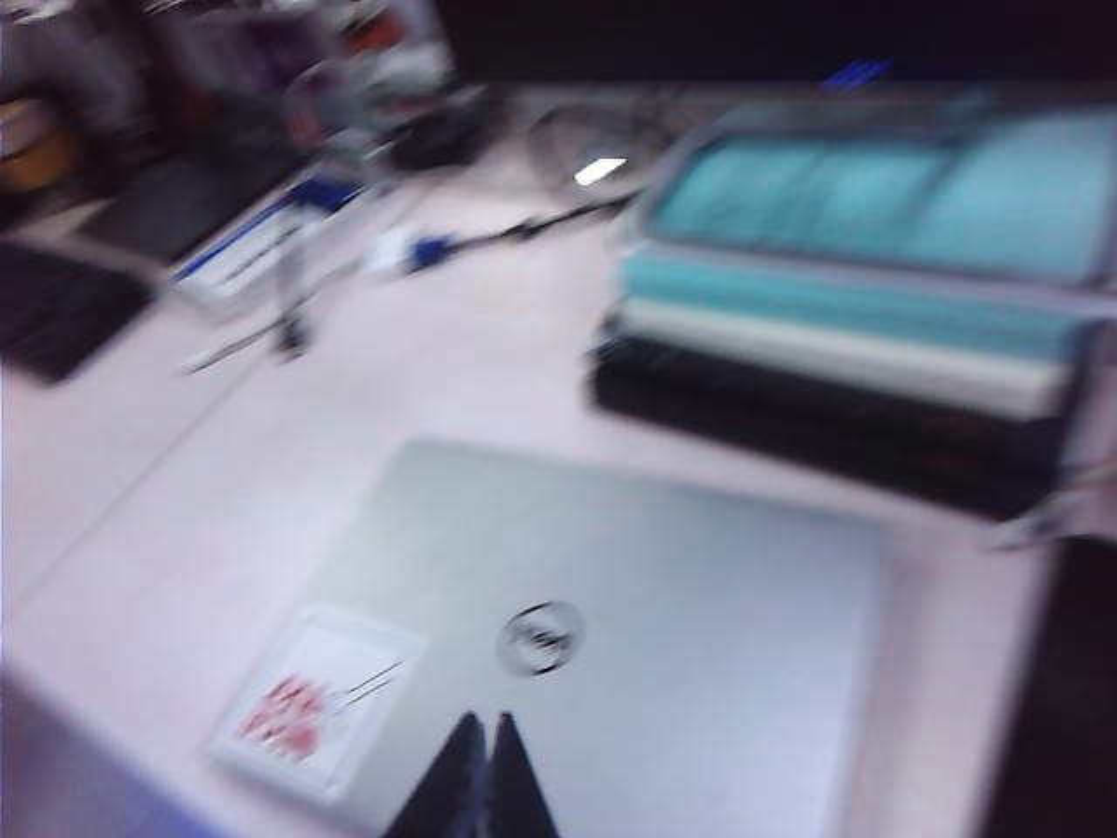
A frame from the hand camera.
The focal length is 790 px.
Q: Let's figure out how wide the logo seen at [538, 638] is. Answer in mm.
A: 46 millimeters
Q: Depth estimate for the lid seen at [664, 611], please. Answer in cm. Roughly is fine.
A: 42 centimeters
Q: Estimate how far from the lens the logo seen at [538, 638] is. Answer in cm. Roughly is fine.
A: 43 centimeters
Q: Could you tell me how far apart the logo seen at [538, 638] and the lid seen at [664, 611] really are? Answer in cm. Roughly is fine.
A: 7 centimeters
